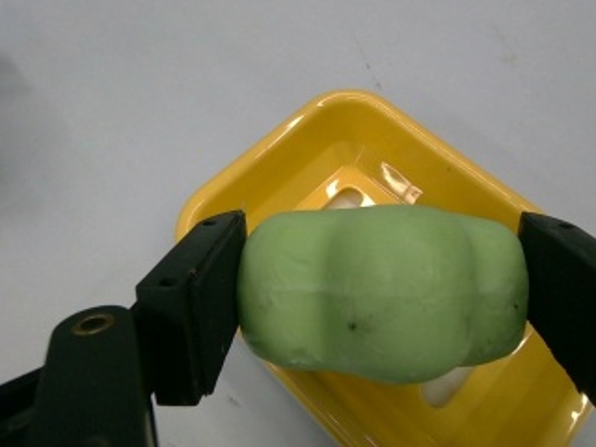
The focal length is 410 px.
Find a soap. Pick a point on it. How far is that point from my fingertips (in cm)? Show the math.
Where the fingertips would meet: pixel (377, 246), depth ≈ 11.2 cm
Soap: pixel (382, 287), depth ≈ 6.9 cm
Forward = object depth - fingertip depth = 6.9 - 11.2 = -4.3 cm
Right of the fingertips ≈ -0.3 cm
Down from the fingertips ≈ 0.4 cm
Total distance = sqrt(forward^2 + right^2 + down^2) = sqrt((-4.3)^2 + (-0.3)^2 + 0.4^2) = 4.3 cm
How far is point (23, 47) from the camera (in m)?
0.217
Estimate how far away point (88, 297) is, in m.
0.157
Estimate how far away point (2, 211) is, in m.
0.174
